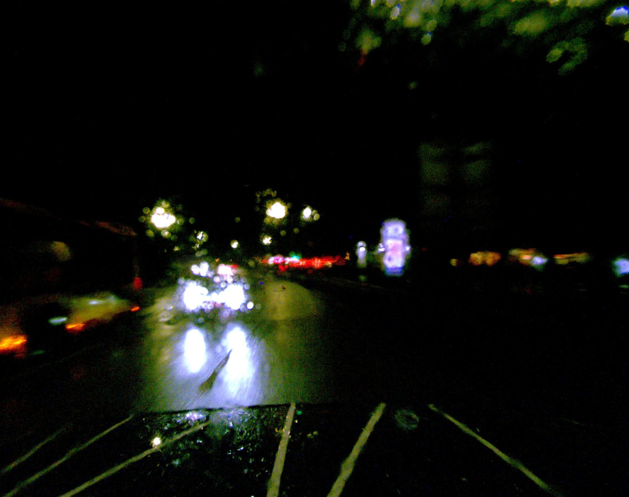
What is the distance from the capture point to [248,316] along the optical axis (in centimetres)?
957

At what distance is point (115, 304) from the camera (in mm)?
6752

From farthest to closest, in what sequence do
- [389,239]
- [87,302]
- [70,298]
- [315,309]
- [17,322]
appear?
[389,239] > [315,309] > [87,302] > [70,298] > [17,322]

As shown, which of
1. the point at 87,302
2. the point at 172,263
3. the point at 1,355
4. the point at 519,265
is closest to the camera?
the point at 1,355

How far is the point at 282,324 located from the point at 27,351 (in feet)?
18.6

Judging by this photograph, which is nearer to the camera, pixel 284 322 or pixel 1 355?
pixel 1 355

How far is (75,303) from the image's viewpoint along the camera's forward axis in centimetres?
543

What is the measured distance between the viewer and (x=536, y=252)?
30537mm

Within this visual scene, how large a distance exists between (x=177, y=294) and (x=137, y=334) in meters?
12.8

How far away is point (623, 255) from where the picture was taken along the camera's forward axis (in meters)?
24.6

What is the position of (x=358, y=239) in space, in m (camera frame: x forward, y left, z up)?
(43.01, -6.58, 1.29)

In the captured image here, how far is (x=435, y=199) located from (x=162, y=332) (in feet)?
30.3

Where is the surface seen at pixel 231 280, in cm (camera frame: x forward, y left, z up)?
(1077, 353, -135)

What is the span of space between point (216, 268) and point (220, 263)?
0.65ft

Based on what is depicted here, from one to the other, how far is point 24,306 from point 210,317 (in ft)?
15.4

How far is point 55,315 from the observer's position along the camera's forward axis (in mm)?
5001

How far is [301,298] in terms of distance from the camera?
1402 centimetres

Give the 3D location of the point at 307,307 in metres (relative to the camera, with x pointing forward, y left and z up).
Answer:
(10.95, 0.39, -2.46)

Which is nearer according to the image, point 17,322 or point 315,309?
point 17,322

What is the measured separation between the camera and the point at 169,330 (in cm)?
761

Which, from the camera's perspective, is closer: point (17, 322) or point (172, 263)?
point (17, 322)

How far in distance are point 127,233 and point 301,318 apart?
6.00m

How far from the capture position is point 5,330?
3962 mm
